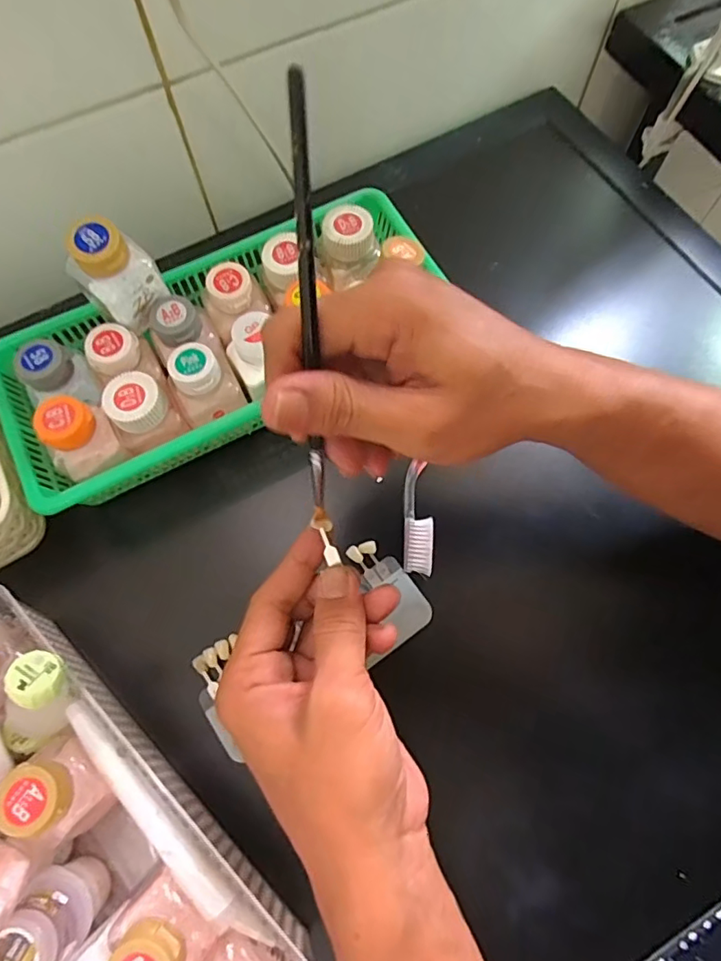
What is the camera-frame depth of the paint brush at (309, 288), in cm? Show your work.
Opposite edges: (295, 66), (320, 508)
Physical size across the view ~ 17.1 cm
Size in pixels = sqrt((320 - 295)**2 + (508 - 66)**2) = 443 px
Focal length ~ 540 px
Depth = focal length * physical size / size in pixels = 540 * 17.1 / 443 = 20.8 cm
